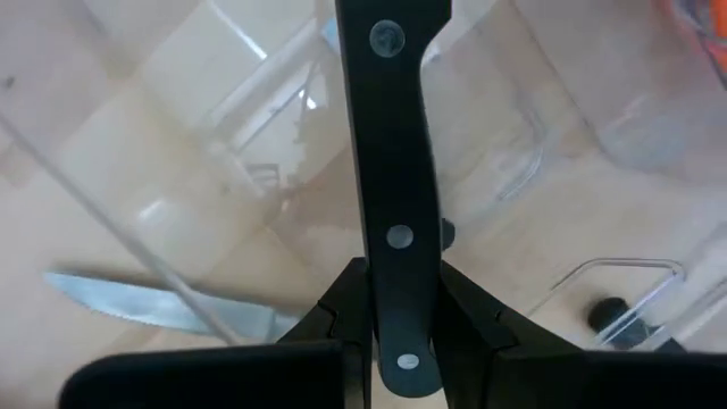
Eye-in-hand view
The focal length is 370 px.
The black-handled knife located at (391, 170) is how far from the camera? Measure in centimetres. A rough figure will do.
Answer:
8 cm
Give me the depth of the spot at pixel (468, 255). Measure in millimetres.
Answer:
200 mm
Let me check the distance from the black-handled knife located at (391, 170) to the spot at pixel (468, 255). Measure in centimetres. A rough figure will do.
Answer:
14 cm
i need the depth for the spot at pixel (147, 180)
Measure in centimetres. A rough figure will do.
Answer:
17 cm
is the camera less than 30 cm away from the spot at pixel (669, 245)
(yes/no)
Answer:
yes
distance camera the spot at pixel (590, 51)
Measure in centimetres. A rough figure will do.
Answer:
18 cm
